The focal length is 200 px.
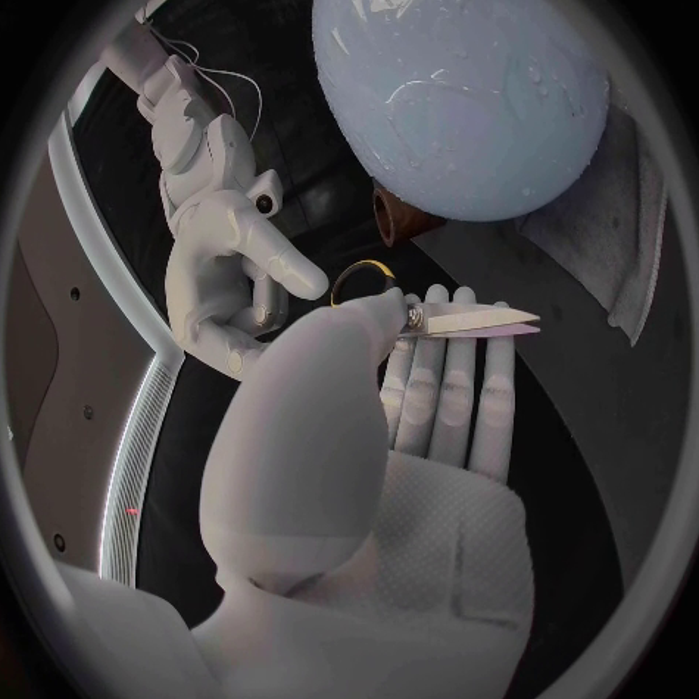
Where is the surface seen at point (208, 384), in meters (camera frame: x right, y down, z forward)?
(-0.834, 0.165, 0.998)

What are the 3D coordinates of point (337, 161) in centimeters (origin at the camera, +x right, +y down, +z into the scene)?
(-6.6, -82.6, 90.9)

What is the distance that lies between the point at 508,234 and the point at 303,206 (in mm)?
1095

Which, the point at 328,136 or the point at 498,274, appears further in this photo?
the point at 328,136

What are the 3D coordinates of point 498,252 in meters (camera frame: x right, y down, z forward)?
(0.194, -0.102, 0.207)

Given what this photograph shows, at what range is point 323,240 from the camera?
1.152 m

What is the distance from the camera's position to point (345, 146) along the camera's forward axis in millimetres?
864

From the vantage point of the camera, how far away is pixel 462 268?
0.999 ft

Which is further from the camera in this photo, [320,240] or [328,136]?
[320,240]

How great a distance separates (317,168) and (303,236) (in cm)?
32.8

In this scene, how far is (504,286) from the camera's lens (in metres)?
0.216

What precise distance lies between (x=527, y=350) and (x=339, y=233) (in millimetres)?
1150

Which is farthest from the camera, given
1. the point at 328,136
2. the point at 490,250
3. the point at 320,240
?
the point at 320,240

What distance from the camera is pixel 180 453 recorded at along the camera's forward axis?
0.790m

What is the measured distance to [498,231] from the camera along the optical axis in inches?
7.58

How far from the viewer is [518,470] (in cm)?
35.3

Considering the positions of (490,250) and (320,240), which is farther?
(320,240)

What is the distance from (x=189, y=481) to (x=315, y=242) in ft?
4.105

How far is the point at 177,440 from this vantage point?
0.853 meters

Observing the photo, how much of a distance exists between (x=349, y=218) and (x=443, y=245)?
92.3 cm

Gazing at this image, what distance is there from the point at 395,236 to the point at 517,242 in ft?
0.589

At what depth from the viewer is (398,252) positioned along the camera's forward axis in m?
0.997

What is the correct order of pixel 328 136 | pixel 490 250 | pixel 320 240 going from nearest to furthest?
pixel 490 250 < pixel 328 136 < pixel 320 240
